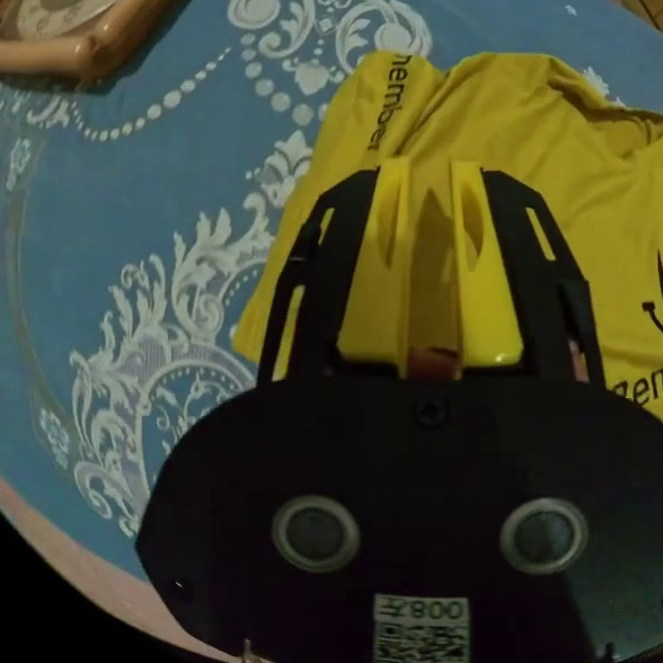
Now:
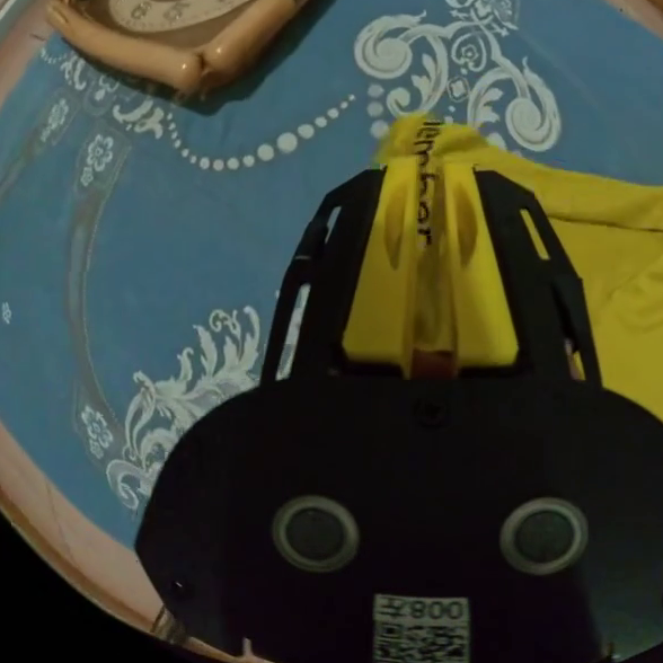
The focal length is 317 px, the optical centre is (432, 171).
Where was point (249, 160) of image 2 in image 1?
[140, 122]
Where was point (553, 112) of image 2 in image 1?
[422, 31]
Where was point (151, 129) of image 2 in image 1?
[59, 120]
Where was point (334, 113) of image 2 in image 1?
[212, 65]
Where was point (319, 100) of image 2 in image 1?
[198, 58]
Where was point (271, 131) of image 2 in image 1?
[158, 93]
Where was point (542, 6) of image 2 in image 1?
out of view
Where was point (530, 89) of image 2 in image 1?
[398, 15]
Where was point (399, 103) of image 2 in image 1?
[270, 45]
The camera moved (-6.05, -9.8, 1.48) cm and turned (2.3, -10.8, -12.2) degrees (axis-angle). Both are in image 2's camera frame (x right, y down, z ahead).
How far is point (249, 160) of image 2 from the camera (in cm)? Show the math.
Match in image 1: (140, 122)
Lens distortion: too large to triangulate
Estimated depth ≈ 32.3 cm
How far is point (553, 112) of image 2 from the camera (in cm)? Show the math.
Match in image 1: (422, 31)
Lens distortion: too large to triangulate
Estimated depth ≈ 44.3 cm
